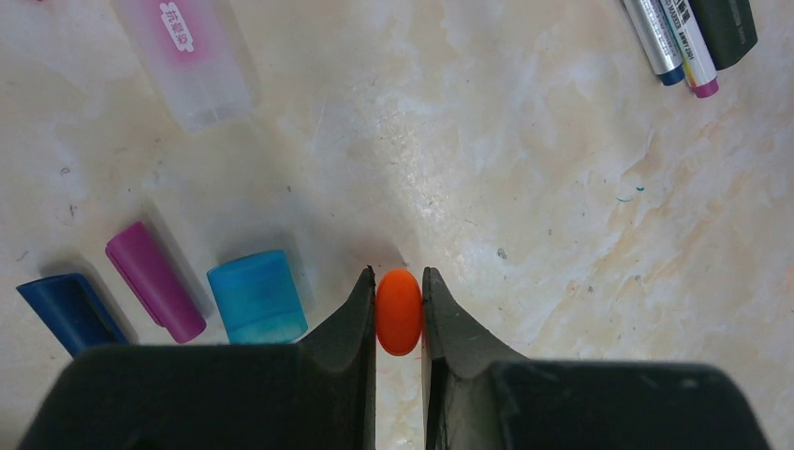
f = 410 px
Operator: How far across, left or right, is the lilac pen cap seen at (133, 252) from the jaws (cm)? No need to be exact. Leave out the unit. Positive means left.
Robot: 8
